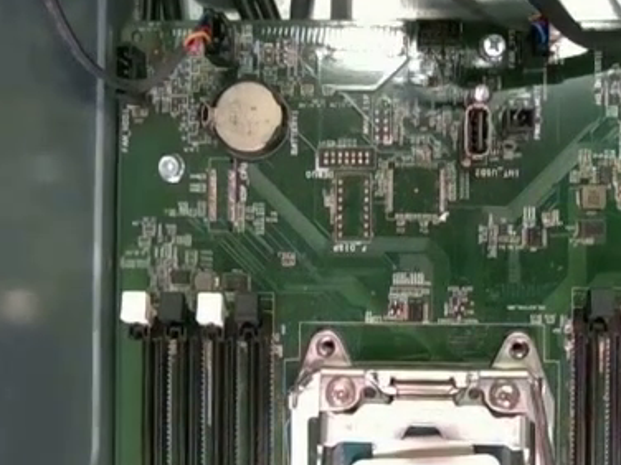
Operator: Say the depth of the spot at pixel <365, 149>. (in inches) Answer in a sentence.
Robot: Along the camera's viewing axis, the spot at pixel <365, 149> is 7.6 inches out.
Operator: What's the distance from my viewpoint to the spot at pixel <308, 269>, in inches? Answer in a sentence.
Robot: The camera depth at the spot at pixel <308, 269> is 7.6 inches.
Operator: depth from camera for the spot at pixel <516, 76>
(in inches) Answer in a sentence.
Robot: From the look of it, the spot at pixel <516, 76> is 7.3 inches from the camera.
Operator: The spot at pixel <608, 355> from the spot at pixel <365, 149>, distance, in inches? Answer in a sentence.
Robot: The spot at pixel <365, 149> lies at a distance from the spot at pixel <608, 355> of about 3.6 inches.
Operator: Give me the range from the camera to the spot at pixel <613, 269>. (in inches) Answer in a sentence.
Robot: The camera is separated from the spot at pixel <613, 269> by 7.1 inches.
